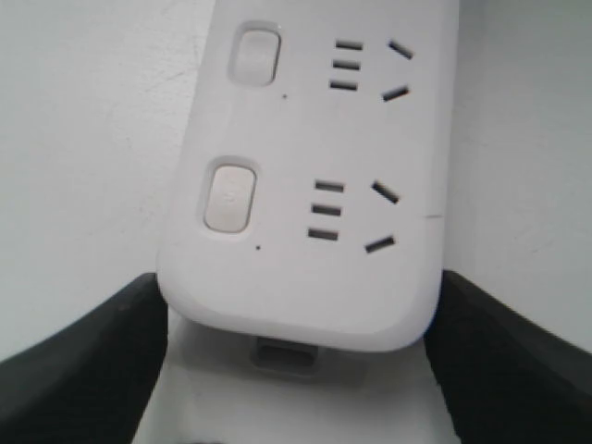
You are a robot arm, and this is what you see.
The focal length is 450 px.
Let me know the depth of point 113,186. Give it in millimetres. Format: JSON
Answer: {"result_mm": 147}
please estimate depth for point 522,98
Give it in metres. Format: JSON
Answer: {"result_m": 0.157}
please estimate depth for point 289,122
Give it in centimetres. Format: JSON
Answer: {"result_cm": 11.3}
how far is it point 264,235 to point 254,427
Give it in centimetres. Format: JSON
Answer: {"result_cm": 6.0}
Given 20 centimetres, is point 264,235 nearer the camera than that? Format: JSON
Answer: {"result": true}
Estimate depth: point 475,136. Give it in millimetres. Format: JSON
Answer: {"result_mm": 153}
